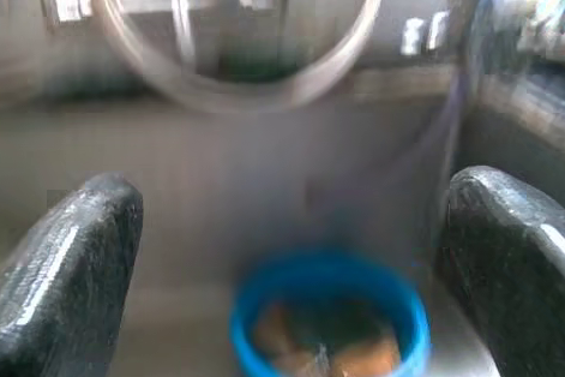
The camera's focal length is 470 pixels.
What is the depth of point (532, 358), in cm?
7.1
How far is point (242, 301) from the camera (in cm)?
41.2
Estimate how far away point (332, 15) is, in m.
0.397
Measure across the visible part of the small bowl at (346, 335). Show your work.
Real size ≈ 16.0 cm
Opposite edges: (230, 335), (428, 335)
Apparent size = 428 - 230 = 198 px
